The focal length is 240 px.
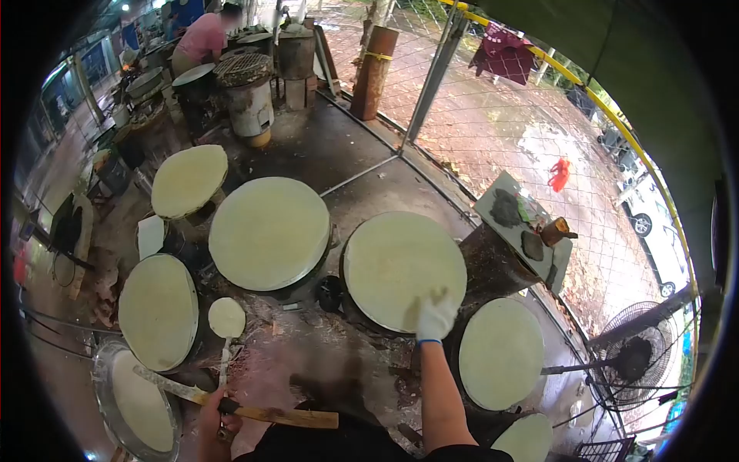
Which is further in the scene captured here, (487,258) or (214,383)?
(214,383)

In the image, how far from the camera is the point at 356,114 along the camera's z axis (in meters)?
2.256

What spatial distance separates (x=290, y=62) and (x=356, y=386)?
266.7cm

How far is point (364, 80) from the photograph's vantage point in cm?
205.9

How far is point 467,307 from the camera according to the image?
774 millimetres

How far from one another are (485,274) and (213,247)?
3.262 ft

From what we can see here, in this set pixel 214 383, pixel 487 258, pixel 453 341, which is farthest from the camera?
pixel 214 383

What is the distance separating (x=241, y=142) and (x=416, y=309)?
87.91 inches

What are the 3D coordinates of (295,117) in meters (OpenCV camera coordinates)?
(-0.800, -1.239, 2.185)

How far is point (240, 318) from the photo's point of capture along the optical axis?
17.59 inches

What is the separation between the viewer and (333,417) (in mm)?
263

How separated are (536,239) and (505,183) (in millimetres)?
262

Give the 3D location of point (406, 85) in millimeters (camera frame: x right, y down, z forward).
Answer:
(566, -2420, 3260)

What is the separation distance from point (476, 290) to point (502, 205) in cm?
41.9

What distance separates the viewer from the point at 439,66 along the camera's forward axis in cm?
161.2

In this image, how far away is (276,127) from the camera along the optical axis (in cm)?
208.2

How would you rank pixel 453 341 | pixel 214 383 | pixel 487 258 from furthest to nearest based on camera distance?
pixel 214 383, pixel 487 258, pixel 453 341

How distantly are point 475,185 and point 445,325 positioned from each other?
2042mm

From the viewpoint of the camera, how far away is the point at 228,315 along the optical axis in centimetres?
44.1

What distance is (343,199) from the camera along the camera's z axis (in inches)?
69.37

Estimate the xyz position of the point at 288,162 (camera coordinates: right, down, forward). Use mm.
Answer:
(-718, -623, 1891)

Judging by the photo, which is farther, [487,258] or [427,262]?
[487,258]
